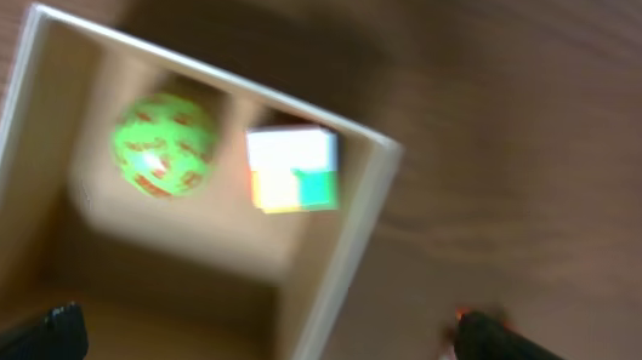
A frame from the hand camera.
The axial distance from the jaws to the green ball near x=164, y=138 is 14.8 cm.
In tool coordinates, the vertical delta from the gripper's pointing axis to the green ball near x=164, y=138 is 0.5 cm up.
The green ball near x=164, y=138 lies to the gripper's left.
